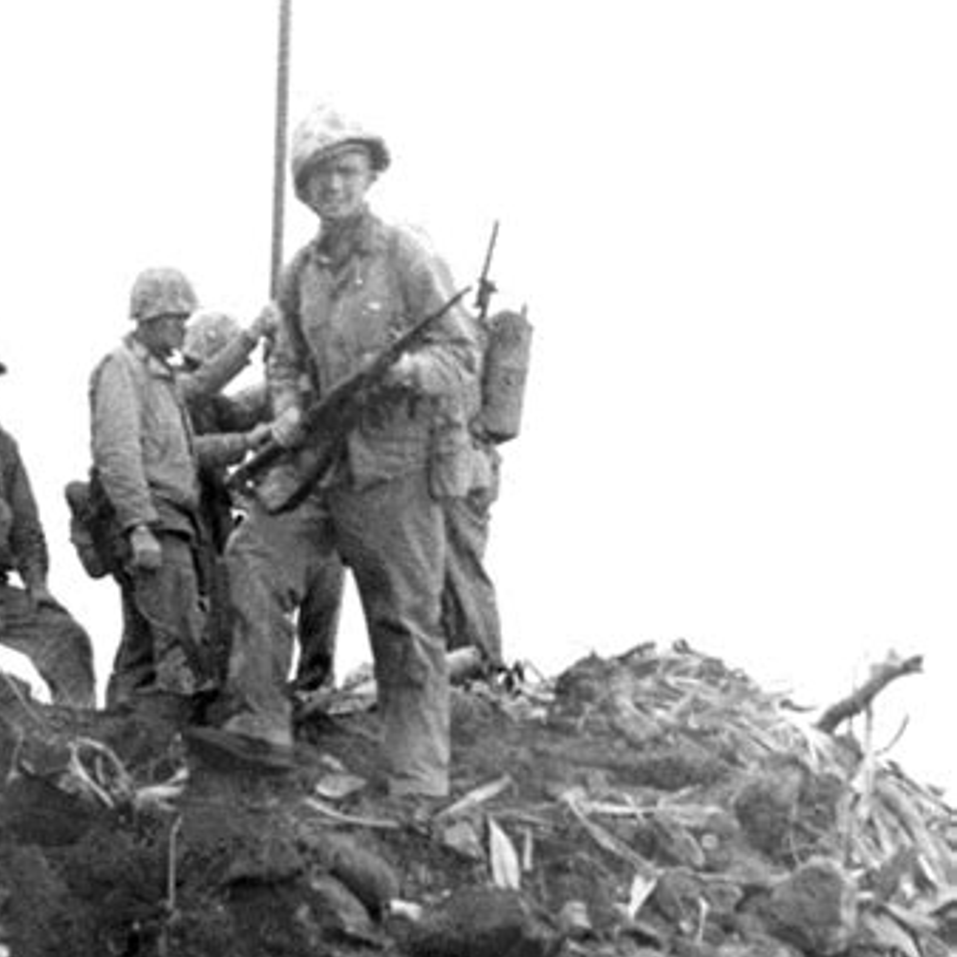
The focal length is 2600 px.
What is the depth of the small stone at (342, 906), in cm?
965.6
